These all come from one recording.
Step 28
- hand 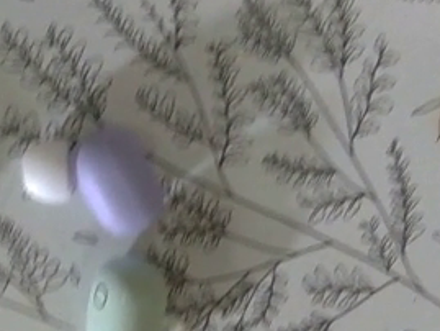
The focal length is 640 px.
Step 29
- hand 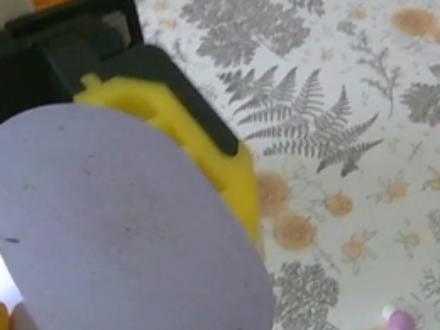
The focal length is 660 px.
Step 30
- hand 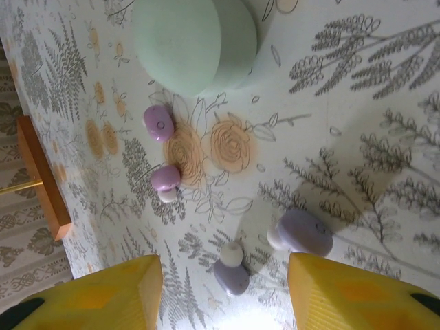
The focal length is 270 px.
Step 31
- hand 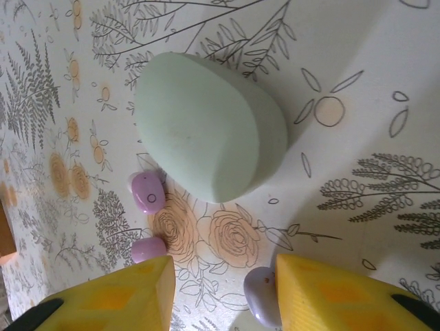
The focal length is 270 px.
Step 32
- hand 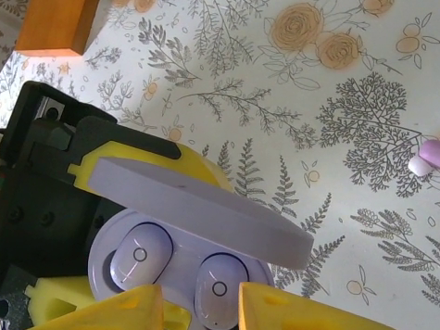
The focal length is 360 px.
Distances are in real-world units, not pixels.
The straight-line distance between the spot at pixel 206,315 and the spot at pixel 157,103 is 259 millimeters.
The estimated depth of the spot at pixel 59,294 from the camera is 117 millimeters.
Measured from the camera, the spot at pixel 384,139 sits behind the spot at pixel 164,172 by 144 millimeters.
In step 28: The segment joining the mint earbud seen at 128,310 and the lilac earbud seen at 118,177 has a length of 30 millimeters.
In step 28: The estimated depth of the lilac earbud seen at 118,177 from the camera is 118 millimeters.
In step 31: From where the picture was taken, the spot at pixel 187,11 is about 111 millimeters away.
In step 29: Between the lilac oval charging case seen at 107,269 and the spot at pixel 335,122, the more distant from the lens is the spot at pixel 335,122.
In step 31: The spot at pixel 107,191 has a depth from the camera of 181 millimeters.
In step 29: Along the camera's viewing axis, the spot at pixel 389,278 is 441 millimeters out.
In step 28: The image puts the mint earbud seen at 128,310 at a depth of 130 millimeters.
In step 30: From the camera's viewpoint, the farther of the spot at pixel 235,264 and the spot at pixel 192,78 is the spot at pixel 235,264.
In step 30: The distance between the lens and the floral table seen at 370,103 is 82 millimeters.
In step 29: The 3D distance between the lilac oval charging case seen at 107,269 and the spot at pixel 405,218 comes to 395 millimeters.
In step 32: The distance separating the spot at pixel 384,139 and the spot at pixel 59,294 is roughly 204 millimeters.
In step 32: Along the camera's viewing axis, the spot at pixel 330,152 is 248 millimeters out.
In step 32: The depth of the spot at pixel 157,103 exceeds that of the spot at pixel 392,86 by 95 millimeters.
